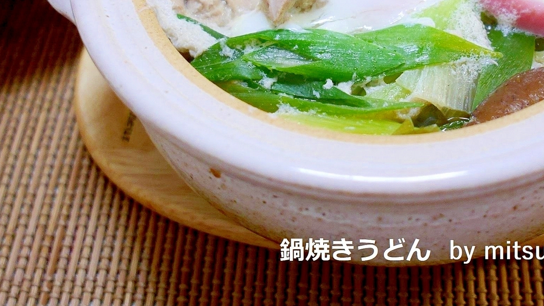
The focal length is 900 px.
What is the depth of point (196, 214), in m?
0.278
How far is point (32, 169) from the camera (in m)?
0.303
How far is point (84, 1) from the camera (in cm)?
24.3
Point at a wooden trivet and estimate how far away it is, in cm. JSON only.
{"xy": [188, 208], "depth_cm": 27.9}
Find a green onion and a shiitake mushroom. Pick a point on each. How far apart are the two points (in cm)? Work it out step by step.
Green onion: pixel (305, 104), depth ≈ 25.2 cm
Shiitake mushroom: pixel (525, 90), depth ≈ 24.8 cm
Gap across the image ≈ 6.1 cm
Depth gap = 25.2 − 24.8 = 0.4 cm
Straight-line distance = √(gap across the image² + depth gap²) = √(6.1² + 0.4²) = 6.1 cm
